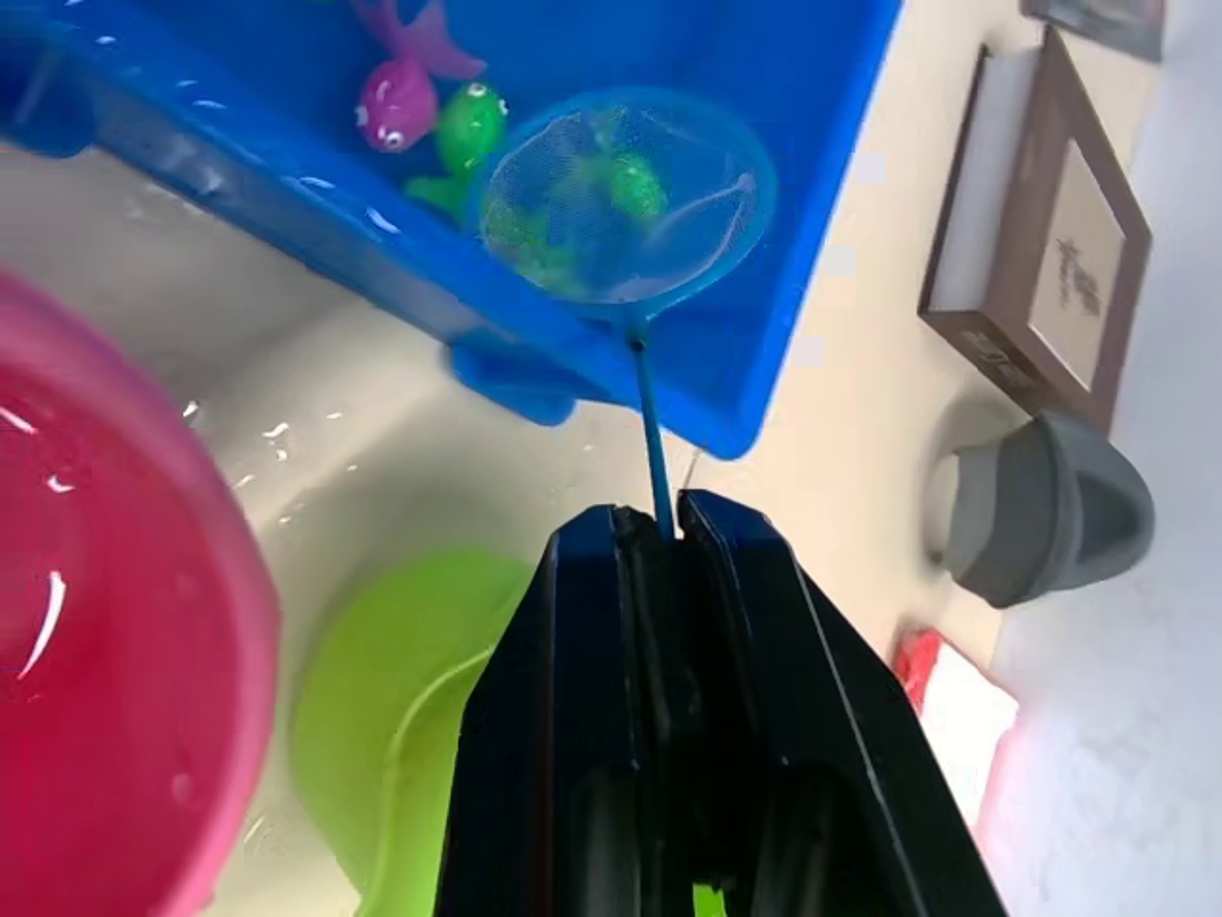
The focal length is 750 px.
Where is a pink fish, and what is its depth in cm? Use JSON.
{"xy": [396, 113], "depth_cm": 19.0}
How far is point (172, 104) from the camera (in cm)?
10.1
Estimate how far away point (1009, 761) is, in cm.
49.8
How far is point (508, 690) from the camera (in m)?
0.063
